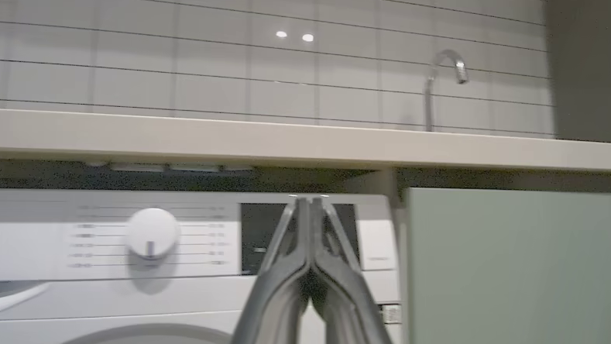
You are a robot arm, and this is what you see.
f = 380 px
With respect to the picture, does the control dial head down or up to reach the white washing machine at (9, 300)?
down
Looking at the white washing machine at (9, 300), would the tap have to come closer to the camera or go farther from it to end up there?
closer
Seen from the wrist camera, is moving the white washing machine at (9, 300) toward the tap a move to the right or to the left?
right
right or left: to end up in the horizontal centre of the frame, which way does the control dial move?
right
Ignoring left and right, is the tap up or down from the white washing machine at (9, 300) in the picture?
up
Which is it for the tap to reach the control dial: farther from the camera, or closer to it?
closer
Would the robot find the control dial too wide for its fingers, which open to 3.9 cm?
yes
